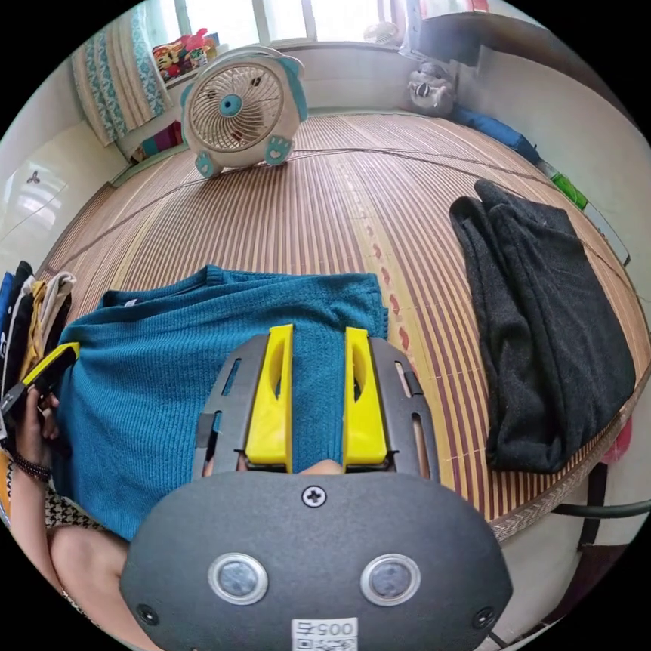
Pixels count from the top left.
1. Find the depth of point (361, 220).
Approximately 24.5 cm
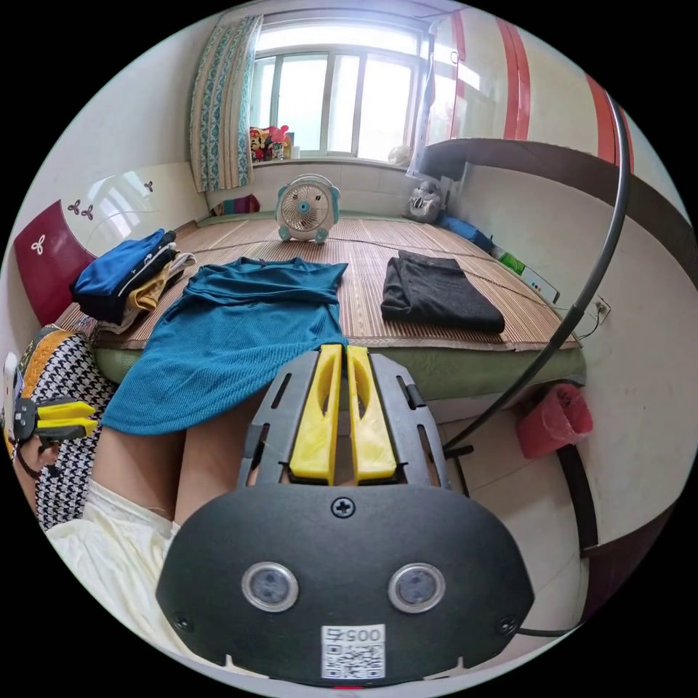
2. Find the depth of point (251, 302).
Approximately 45.8 cm
